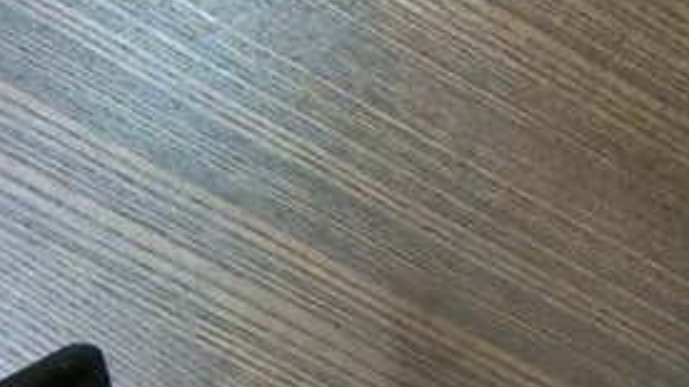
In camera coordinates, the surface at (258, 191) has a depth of 0.198 m.
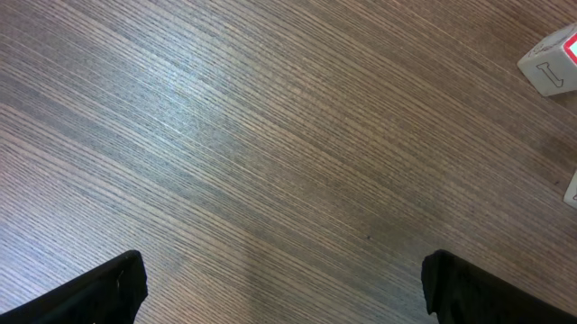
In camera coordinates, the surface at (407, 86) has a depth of 0.194 m.
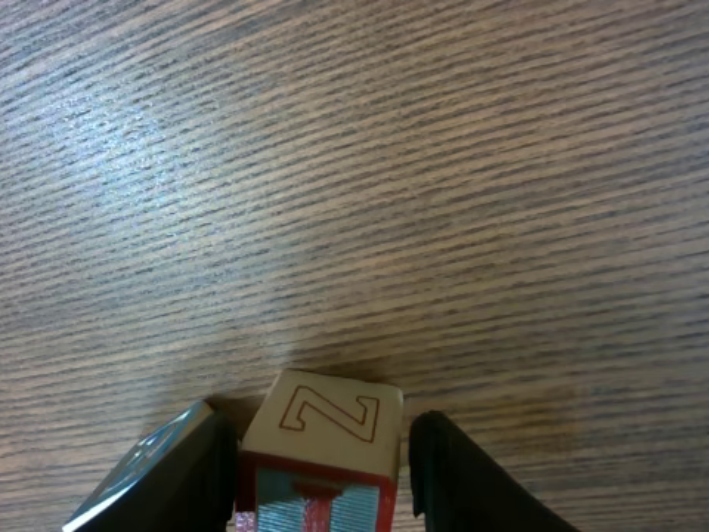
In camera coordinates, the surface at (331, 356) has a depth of 0.113 m.
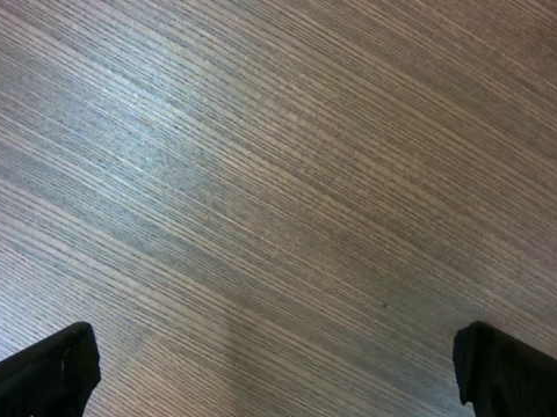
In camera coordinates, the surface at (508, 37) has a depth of 0.194 m.
